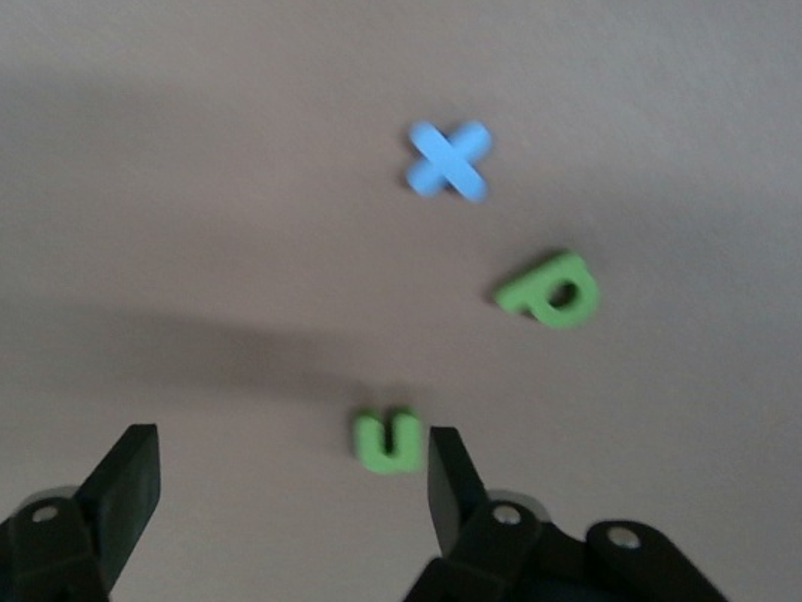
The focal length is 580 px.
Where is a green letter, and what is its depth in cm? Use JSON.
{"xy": [565, 277], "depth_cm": 19.8}
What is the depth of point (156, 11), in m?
0.182
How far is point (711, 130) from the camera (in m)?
0.194
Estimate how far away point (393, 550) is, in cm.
23.5
